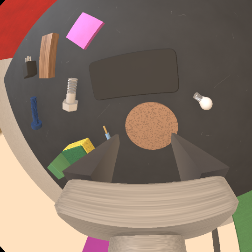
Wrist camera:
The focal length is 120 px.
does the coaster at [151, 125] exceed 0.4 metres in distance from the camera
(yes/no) no
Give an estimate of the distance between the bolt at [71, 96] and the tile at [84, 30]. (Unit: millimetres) 131 millimetres
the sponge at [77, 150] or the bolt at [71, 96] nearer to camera That's the bolt.
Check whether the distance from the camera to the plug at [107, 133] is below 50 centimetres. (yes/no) yes
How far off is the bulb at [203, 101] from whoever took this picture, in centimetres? The camera is 15.2 centimetres from the bulb at [203, 101].
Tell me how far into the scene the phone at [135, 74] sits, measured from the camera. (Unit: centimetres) Close to 17.4 centimetres.
